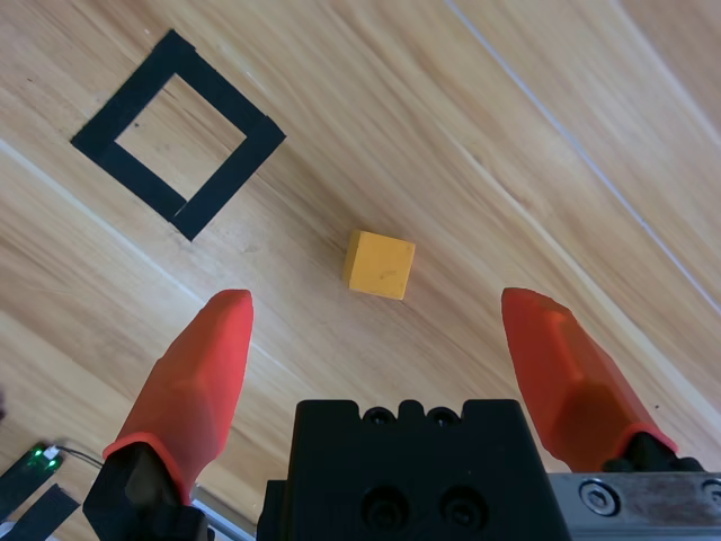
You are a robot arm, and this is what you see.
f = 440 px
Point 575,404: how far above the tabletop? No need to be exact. 0.24 metres
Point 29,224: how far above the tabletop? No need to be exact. 0.00 metres
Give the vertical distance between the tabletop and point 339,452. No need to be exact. 0.26 metres
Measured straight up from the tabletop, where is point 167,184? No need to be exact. 0.00 metres
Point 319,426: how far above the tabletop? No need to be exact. 0.26 metres
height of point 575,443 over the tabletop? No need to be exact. 0.24 metres
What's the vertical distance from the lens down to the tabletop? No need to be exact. 0.33 metres
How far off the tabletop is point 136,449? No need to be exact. 0.25 metres
